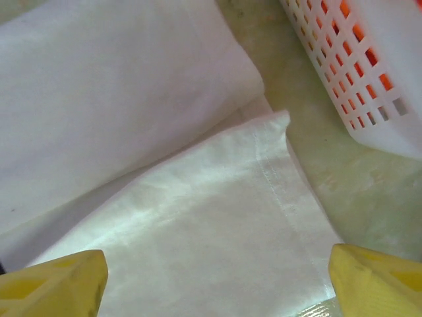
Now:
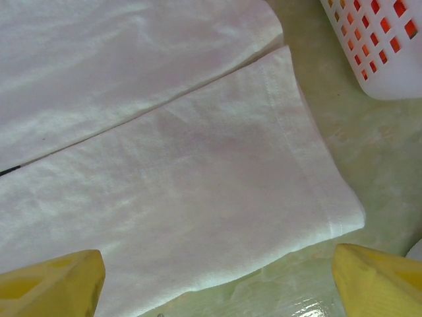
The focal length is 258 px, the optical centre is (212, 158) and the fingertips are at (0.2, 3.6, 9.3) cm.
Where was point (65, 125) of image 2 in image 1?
[34, 194]
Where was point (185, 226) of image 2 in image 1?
[173, 295]
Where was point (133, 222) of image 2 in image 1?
[116, 293]
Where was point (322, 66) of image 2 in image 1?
[306, 110]
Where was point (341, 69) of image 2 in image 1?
[327, 113]
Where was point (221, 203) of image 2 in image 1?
[209, 268]
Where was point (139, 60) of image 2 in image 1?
[110, 116]
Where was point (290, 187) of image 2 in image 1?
[281, 247]
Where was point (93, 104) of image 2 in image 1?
[62, 170]
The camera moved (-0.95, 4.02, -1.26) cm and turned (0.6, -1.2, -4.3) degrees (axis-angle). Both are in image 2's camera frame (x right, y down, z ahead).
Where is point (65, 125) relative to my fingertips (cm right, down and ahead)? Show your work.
Same point in image 1: (34, 194)
Lens distortion: small
Corrected for the turn = (34, 194) rotated by (-0.6, 1.2, 4.3) degrees = (39, 183)
Shift in y = 183 - 125 = 58 px
Pixels from centre = 183 - 158 = 25 px
Depth = (focal length · move down - pixels from centre · move ahead) / shift = (258 · 4.02 - 25 · (-1.26)) / 58 = (1037.16 - (-31.5)) / 58 = 1068.66 / 58 = 18.4 cm
Right of the camera = (x - centre x) · depth / focal length = (65 - 212) · 18.4 / 258 = -10.5 cm
Down from the camera = (y - centre y) · depth / focal length = (125 - 158) · 18.4 / 258 = -2.4 cm
Offset = (right, down, depth) - fingertips = (-10.5, -2.4, 18.4) - (0.2, 3.6, 9.3) = (-10.7, -6.0, 9.1) cm
If I closed now, would that point be between the fingertips? no
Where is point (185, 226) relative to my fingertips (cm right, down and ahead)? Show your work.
Same point in image 1: (173, 295)
Lens distortion: small
Corrected for the turn = (173, 295) rotated by (-0.6, 1.2, 4.3) degrees = (168, 295)
Shift in y = 295 - 226 = 69 px
Pixels from centre = 295 - 158 = 137 px
Depth = (focal length · move down - pixels from centre · move ahead) / shift = (258 · 4.02 - 137 · (-1.26)) / 69 = (1037.16 - (-172.62)) / 69 = 1209.78 / 69 = 17.5 cm
Right of the camera = (x - centre x) · depth / focal length = (185 - 212) · 17.5 / 258 = -1.8 cm
Down from the camera = (y - centre y) · depth / focal length = (226 - 158) · 17.5 / 258 = 4.6 cm
Offset = (right, down, depth) - fingertips = (-1.8, 4.6, 17.5) - (0.2, 3.6, 9.3) = (-2.0, 1.0, 8.2) cm
If I closed now, would that point be between the fingertips? no
